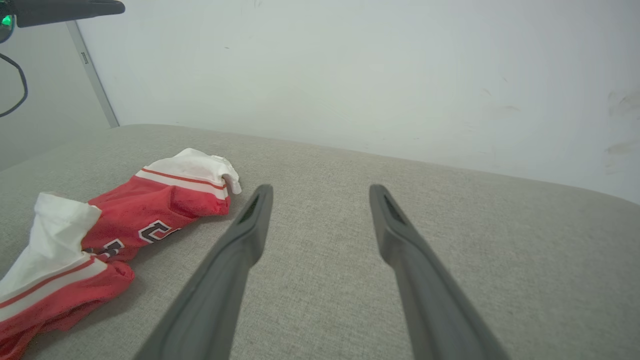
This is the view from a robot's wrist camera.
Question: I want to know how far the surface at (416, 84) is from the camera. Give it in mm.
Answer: The camera is 503 mm from the surface at (416, 84).

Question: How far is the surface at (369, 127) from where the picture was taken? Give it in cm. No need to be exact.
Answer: Looks like 58 cm.

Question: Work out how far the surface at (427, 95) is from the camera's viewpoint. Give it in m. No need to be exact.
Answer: The camera is 0.51 m from the surface at (427, 95).

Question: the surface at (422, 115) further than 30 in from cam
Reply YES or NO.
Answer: NO

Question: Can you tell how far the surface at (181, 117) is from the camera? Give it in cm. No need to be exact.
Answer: The camera is 80 cm from the surface at (181, 117).

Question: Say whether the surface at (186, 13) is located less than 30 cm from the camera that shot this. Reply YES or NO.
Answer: NO

